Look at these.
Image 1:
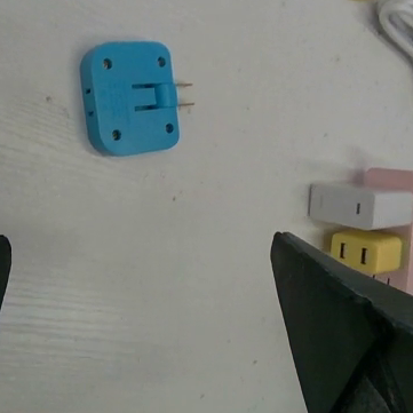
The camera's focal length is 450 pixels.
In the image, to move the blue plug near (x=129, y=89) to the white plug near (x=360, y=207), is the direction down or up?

Down

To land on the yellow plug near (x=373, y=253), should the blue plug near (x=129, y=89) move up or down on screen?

Down

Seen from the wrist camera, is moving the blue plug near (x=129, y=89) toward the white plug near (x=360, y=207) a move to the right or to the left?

Right

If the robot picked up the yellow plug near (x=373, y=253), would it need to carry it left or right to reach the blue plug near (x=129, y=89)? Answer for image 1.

Left

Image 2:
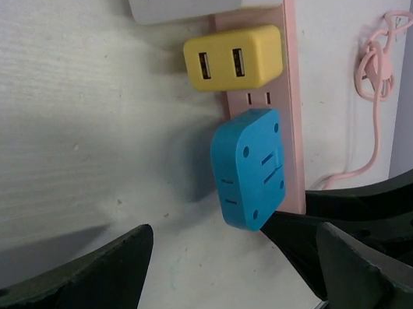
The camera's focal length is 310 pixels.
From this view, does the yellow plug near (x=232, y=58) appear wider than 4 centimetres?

No

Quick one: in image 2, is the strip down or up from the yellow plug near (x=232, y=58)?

Down

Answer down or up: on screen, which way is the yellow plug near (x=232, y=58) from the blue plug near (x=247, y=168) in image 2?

Up

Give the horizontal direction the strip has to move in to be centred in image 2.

Left

